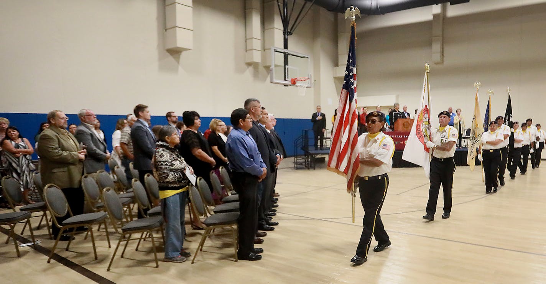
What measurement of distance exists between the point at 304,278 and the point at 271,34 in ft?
39.1

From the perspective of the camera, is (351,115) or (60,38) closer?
(351,115)

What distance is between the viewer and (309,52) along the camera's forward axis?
655 inches

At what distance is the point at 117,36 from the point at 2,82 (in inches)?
119

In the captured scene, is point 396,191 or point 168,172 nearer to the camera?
point 168,172

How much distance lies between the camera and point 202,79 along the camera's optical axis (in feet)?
39.7

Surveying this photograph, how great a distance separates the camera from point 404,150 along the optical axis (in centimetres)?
552

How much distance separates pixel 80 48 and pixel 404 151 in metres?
8.24

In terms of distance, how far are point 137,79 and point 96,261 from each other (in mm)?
7470

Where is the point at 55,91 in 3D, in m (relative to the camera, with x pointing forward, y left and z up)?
(8.59, 5.30, 1.24)

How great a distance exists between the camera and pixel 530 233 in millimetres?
4570

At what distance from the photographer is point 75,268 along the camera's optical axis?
11.7 feet

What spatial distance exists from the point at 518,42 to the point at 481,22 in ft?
5.37

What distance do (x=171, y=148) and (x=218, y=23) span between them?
33.0ft

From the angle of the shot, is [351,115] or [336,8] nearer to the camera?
[351,115]

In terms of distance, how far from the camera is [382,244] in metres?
3.99

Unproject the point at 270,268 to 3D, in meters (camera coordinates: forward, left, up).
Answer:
(3.53, 0.02, -1.27)

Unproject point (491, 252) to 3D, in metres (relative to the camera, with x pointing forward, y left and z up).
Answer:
(3.91, -2.43, -1.22)

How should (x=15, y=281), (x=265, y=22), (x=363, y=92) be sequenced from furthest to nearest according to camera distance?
1. (x=363, y=92)
2. (x=265, y=22)
3. (x=15, y=281)

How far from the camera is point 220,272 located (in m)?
3.43

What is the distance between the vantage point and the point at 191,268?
11.6 ft

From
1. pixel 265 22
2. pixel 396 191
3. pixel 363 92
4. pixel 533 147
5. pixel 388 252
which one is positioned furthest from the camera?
pixel 363 92

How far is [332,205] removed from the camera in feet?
21.2
